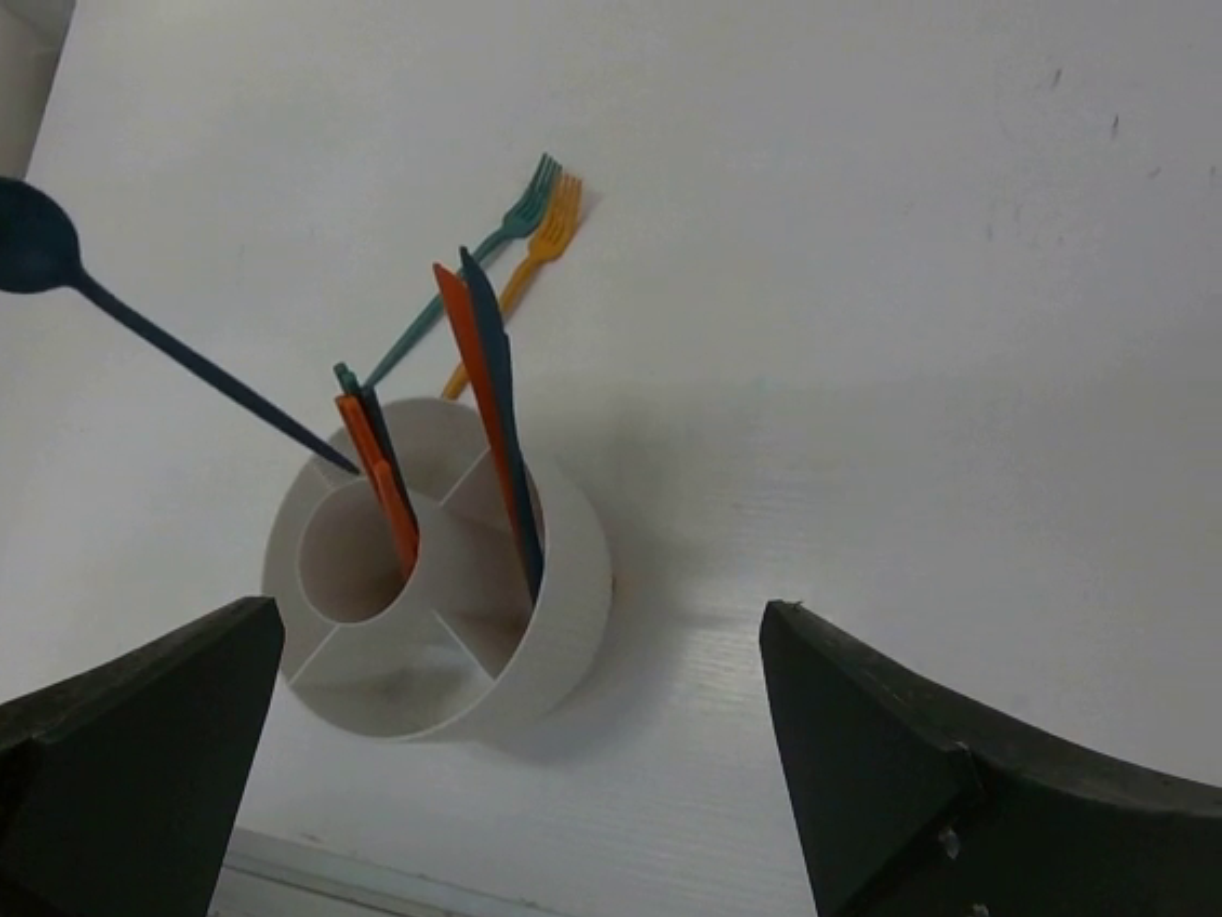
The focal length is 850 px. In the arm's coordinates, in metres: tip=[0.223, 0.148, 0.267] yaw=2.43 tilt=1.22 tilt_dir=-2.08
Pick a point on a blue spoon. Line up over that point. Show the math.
Blue spoon: pixel (27, 258)
Going straight down, the gripper lands at: (813, 710)
Gap right in the image ≈ -0.214 m
Gap up in the image ≈ 0.149 m
Image right, in the arm's axes = (cos(yaw), sin(yaw)) = (cos(2.43), sin(2.43)) = (-0.757, 0.653)
Image up, in the arm's axes = (-sin(yaw), cos(yaw)) = (-0.653, -0.757)
Move = gap right × image right + gap up × image up = -0.214 × (-0.757, 0.653) + 0.149 × (-0.653, -0.757) = (0.065, -0.253) m
Goal = tip + move = (0.223, 0.148) + (0.065, -0.253) = (0.288, -0.105) m
Distance to move = √(0.065² + (-0.253)²) = 0.261 m
Already lined up (within 0.02 m)? 0.261 ≥ 0.02, so no
